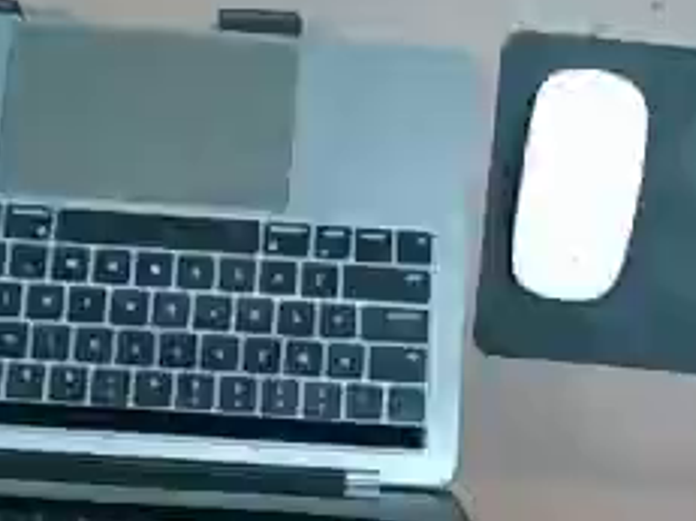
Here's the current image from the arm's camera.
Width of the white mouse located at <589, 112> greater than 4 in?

No.

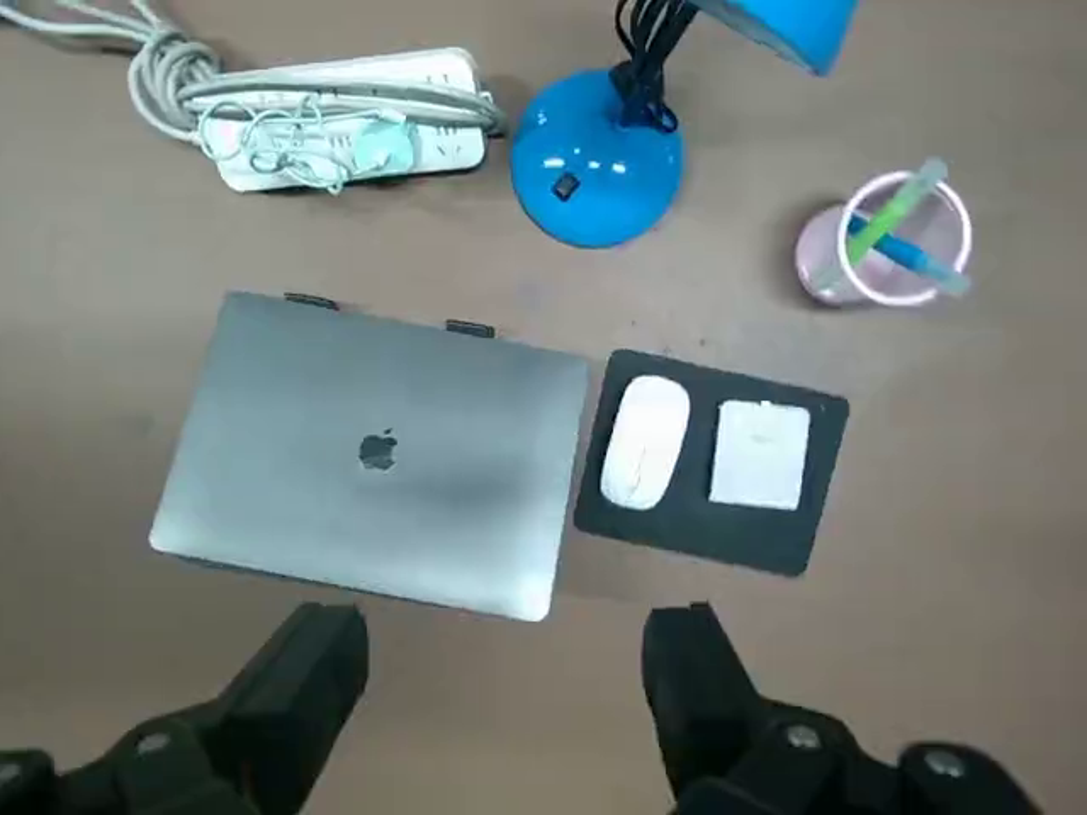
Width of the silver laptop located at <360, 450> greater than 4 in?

Yes.

